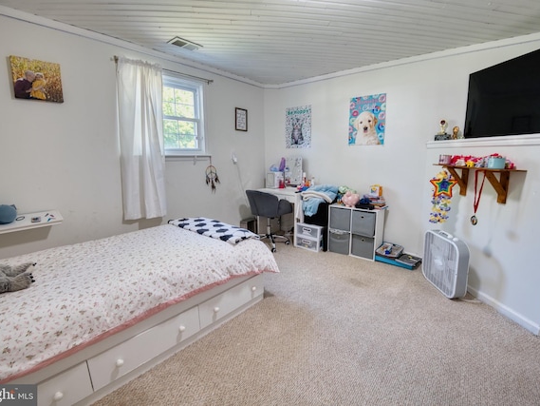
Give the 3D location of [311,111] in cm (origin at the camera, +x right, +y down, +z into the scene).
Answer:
(62, -135, 378)

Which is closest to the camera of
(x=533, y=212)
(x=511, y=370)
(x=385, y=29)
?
(x=511, y=370)

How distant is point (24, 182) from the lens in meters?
2.14

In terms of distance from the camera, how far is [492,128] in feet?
7.34

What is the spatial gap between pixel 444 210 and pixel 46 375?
3019mm

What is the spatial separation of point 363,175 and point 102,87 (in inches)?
122

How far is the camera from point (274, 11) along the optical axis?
197 centimetres

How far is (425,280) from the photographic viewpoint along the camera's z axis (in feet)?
8.56

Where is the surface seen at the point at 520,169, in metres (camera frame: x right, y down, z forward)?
(1.90, -0.25, 1.91)

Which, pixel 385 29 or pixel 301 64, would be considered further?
pixel 301 64

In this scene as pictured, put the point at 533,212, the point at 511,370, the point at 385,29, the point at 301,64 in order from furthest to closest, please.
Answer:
the point at 301,64
the point at 385,29
the point at 533,212
the point at 511,370

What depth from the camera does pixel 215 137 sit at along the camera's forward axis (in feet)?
11.6

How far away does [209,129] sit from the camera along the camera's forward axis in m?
3.43

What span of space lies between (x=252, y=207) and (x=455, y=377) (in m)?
2.63

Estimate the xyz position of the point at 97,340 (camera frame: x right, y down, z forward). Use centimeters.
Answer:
(-88, 70, 133)

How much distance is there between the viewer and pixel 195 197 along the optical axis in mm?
3394

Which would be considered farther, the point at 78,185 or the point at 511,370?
the point at 78,185

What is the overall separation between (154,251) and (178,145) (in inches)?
67.2

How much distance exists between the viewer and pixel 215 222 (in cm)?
254

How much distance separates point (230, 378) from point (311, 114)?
11.1 ft

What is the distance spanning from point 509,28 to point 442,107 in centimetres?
77

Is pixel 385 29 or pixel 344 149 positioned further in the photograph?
pixel 344 149

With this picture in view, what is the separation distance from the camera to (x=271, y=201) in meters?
3.30
